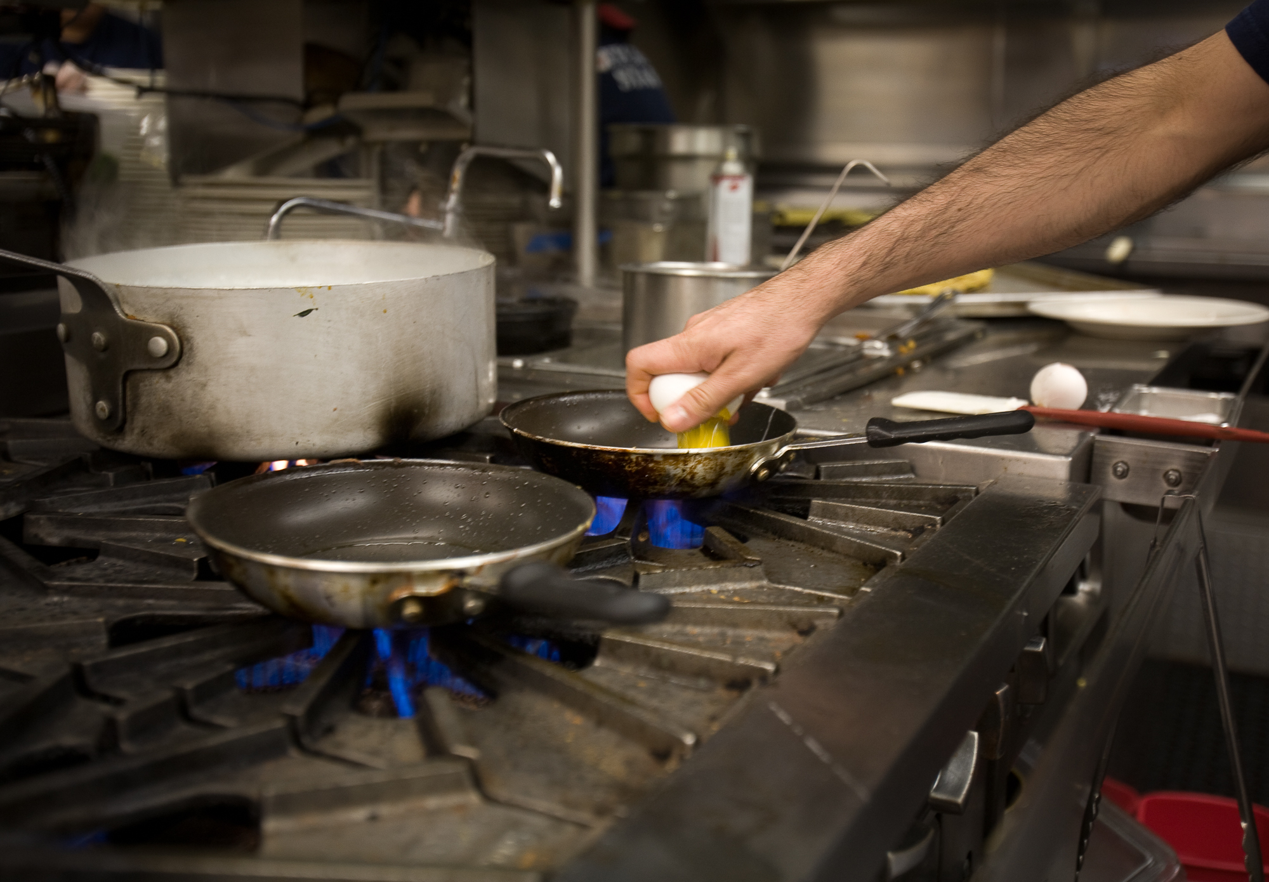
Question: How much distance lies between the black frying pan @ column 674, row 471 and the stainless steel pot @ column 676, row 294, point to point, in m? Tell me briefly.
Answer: 0.40 meters or so.

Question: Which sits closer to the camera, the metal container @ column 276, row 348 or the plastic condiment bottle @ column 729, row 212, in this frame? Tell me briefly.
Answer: That's the metal container.

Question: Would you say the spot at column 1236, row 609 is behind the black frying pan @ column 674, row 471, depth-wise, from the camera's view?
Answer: Yep.

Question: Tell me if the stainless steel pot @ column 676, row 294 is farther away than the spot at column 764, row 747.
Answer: Yep.

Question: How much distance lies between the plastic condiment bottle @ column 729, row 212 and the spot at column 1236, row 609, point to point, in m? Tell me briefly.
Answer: 0.94 meters

